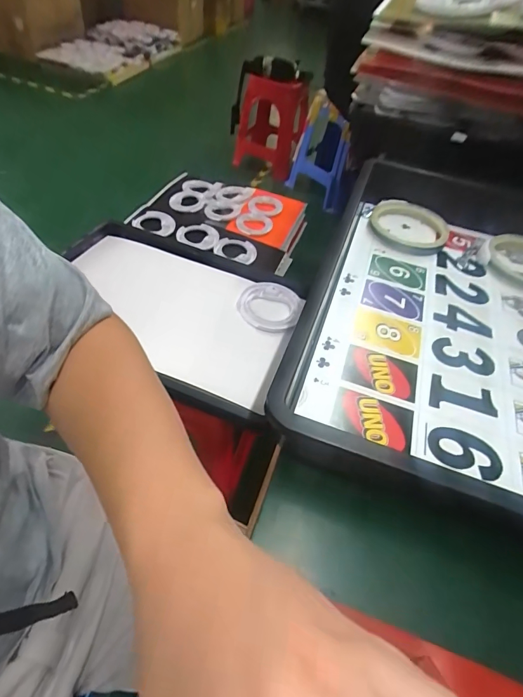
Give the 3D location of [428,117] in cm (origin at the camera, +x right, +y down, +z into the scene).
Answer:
(34.5, -47.9, 81.3)

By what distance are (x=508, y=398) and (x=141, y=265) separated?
2.564 ft

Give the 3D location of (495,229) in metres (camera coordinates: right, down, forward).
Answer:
(0.408, -0.208, 0.685)

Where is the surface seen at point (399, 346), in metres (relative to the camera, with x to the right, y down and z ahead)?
(0.165, -0.003, 0.470)

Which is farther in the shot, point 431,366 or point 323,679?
point 431,366

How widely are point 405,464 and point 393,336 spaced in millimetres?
219

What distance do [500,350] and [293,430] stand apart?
0.325 m

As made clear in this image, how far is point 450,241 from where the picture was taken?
2.108ft

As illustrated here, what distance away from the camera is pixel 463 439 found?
1.289ft

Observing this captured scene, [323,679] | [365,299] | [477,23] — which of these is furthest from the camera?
[477,23]

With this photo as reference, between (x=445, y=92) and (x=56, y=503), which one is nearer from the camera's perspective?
(x=56, y=503)

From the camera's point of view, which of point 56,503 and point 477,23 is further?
point 477,23

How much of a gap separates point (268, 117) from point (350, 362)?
1995 mm

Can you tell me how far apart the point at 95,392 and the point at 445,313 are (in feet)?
1.450

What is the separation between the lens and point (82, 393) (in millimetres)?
282

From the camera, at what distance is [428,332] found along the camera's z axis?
49.0 cm

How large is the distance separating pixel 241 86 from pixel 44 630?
2143 mm

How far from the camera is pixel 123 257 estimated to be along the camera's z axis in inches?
36.57

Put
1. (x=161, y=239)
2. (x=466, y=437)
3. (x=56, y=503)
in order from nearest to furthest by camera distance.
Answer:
1. (x=466, y=437)
2. (x=56, y=503)
3. (x=161, y=239)

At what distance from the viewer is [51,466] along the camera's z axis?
1.530 feet

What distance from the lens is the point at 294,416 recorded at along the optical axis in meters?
0.314

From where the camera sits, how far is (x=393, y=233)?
0.638 m

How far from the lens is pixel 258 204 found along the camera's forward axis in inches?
59.15
